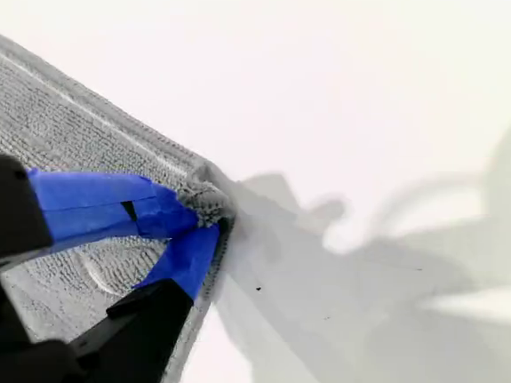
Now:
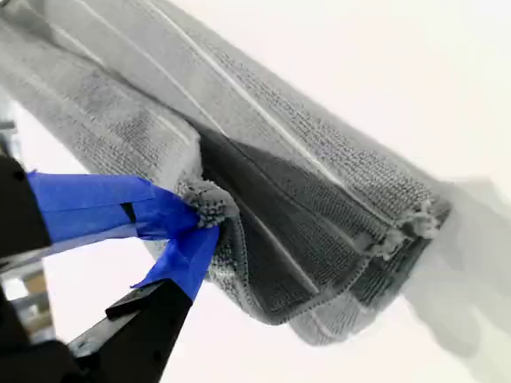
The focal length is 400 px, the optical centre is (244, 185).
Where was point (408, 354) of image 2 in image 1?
[244, 362]
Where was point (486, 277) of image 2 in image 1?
[332, 272]
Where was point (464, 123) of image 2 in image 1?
[319, 80]
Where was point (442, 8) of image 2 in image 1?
out of view
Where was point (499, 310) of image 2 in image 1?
[343, 311]
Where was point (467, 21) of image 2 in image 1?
out of view
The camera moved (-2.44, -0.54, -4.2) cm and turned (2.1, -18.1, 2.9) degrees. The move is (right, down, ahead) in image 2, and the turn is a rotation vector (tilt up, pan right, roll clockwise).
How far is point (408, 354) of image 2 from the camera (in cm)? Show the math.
Same point in image 1: (244, 362)
Lens distortion: small
Without the rotation = (244, 362) rotated by (-2.1, 18.1, -2.9) degrees = (386, 387)
Shift in y = 387 - 354 = 33 px
Pixels from centre = 387 - 185 = 202 px
Depth = (focal length * move down - pixels from centre * move ahead) / shift = (400 * (-0.54) - 202 * (-4.2)) / 33 = (-216 - (-848.4)) / 33 = 632.4 / 33 = 19.2 cm
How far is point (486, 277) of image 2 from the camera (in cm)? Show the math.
Same point in image 1: (332, 272)
Lens distortion: small
Without the rotation = (332, 272) rotated by (-2.1, 18.1, -2.9) degrees = (487, 292)
Shift in y = 292 - 277 = 15 px
Pixels from centre = 292 - 185 = 107 px
Depth = (focal length * move down - pixels from centre * move ahead) / shift = (400 * (-0.54) - 107 * (-4.2)) / 15 = (-216 - (-449.4)) / 15 = 233.4 / 15 = 15.6 cm
